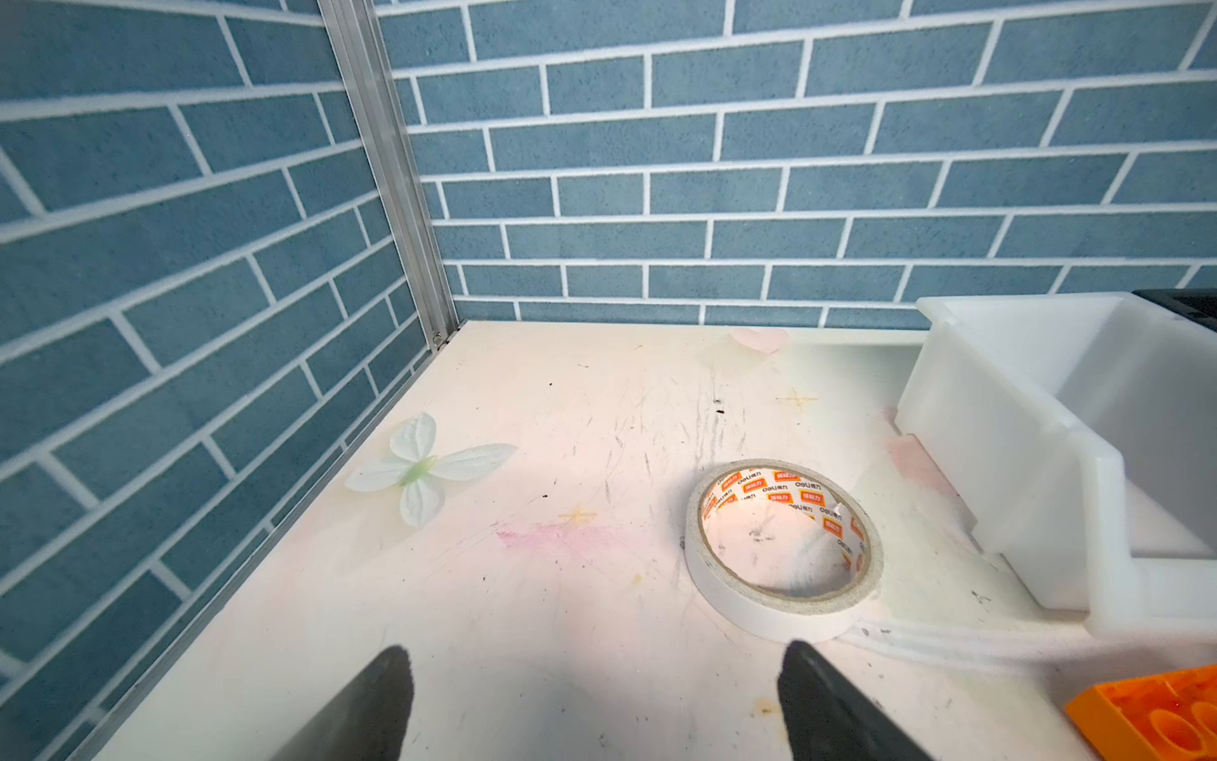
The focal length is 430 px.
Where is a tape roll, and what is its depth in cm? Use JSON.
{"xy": [779, 616], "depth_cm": 18.9}
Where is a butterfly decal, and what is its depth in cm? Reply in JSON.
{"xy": [412, 468], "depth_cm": 30.6}
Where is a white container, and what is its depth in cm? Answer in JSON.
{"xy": [1071, 450], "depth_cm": 18.2}
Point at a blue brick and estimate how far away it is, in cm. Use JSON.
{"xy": [86, 156], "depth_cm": 22.6}
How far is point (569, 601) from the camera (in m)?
0.22
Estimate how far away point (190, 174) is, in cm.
27.3
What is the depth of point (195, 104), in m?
0.27
